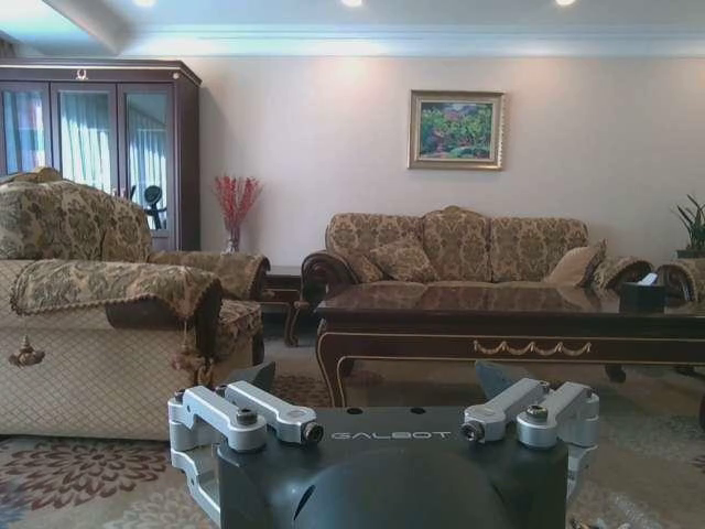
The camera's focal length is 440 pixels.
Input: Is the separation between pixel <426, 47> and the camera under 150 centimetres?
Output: no
